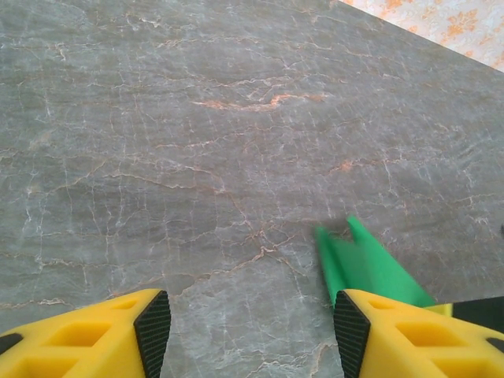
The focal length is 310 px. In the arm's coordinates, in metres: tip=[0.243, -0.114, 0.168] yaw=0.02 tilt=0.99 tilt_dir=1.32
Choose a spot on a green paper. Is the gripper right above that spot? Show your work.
Green paper: pixel (361, 265)
Spot straight below the gripper: (173, 332)
Error right in the image ~ 0.173 m
Error up in the image ~ 0.061 m
Image right, in the arm's axes = (cos(yaw), sin(yaw)) = (cos(0.02), sin(0.02)) = (1.000, 0.020)
Image up, in the arm's axes = (-sin(yaw), cos(yaw)) = (-0.020, 1.000)
Move = error right * image right + error up * image up = 0.173 * (1.000, 0.020) + 0.061 * (-0.020, 1.000) = (0.172, 0.064) m
Target = tip + move = (0.243, -0.114) + (0.172, 0.064) = (0.415, -0.050) m
Distance to move = sqrt(0.172**2 + 0.064**2) = 0.184 m
Lined up (within 0.02 m)? 0.184 >= 0.02, so no
